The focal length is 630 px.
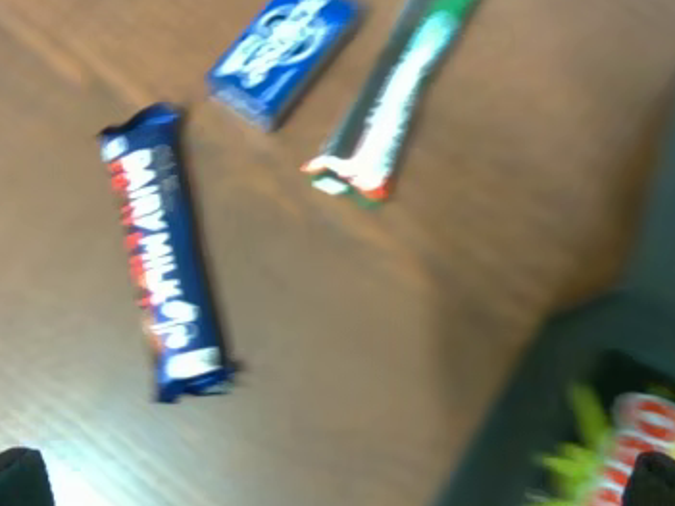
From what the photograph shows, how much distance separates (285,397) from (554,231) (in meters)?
0.154

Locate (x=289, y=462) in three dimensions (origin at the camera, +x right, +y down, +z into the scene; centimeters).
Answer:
(-2.2, 9.5, 28.2)

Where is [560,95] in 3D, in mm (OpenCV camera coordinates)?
(117, -83, 328)

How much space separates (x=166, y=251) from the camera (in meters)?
0.285

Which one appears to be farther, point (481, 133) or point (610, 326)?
point (481, 133)

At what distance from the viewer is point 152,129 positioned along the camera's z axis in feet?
0.984

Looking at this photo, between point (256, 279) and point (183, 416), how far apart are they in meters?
0.072

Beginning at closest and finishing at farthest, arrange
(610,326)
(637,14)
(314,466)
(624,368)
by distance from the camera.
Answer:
(610,326), (624,368), (314,466), (637,14)

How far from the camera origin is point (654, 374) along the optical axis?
257mm

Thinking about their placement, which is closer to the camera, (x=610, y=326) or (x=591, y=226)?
(x=610, y=326)

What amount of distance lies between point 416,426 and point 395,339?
0.041 m

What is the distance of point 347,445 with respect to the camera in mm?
284

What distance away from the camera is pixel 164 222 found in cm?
28.8

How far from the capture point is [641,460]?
0.092m

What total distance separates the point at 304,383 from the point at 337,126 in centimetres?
13.0

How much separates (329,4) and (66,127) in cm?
14.7

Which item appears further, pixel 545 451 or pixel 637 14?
pixel 637 14

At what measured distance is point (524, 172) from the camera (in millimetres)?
318

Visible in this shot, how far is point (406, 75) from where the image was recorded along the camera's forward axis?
11.98 inches

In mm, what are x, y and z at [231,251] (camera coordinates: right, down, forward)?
(-52, -1, 304)

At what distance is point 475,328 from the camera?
29.8 centimetres

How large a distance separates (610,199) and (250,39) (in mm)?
196

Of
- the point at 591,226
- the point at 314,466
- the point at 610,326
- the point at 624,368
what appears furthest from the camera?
the point at 591,226
